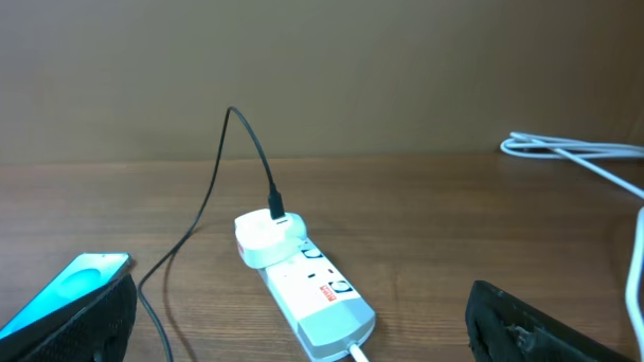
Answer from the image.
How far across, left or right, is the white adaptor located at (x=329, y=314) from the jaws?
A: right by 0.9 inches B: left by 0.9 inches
A
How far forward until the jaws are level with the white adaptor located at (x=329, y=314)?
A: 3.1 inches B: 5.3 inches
B
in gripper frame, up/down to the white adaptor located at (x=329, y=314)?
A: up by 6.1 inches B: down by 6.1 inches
B
